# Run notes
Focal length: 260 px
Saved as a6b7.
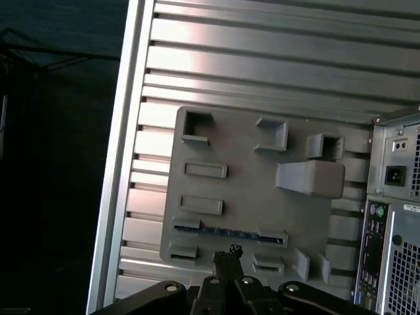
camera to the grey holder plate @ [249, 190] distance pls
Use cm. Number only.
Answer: 34.4
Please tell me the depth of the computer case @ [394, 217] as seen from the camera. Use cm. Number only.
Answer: 28.2
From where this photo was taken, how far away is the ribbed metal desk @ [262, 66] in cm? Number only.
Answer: 35.5
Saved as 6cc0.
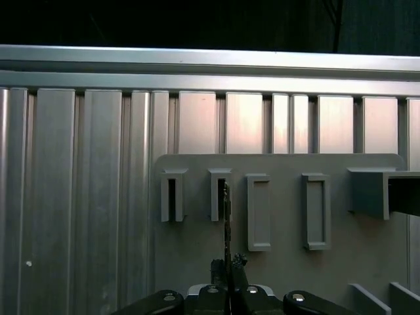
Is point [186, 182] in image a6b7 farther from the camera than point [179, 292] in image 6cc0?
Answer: Yep
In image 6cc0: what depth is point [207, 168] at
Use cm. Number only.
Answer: 21.0
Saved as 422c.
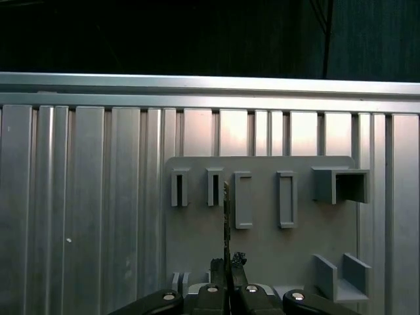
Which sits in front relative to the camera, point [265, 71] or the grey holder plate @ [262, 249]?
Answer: grey holder plate @ [262, 249]
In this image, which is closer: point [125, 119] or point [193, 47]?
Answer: point [125, 119]
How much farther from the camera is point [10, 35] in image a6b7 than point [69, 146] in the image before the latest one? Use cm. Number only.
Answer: 101.1
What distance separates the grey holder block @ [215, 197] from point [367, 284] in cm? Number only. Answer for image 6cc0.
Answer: 14.8
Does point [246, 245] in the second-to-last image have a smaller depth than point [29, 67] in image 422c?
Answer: Yep
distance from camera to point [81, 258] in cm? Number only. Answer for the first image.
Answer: 117.7
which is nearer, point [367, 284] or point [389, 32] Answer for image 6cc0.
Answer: point [367, 284]
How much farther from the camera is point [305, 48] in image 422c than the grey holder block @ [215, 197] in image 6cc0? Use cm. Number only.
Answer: 94.0
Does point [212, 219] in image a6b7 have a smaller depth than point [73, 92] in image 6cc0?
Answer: Nope
